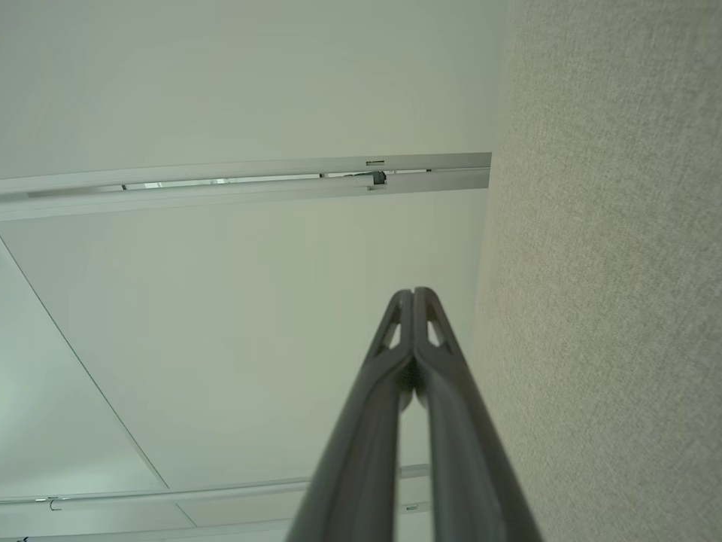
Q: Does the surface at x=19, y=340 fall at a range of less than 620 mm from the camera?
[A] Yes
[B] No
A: B
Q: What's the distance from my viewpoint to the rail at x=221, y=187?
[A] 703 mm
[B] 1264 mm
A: A
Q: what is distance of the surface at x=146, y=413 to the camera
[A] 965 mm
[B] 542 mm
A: A
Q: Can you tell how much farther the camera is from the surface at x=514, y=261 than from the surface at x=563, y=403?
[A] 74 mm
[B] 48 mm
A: A
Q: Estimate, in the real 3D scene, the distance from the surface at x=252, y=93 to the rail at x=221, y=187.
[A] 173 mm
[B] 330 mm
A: A
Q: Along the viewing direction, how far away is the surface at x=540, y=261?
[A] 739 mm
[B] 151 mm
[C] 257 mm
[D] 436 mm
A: C
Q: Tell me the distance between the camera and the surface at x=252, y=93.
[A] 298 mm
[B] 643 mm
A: B
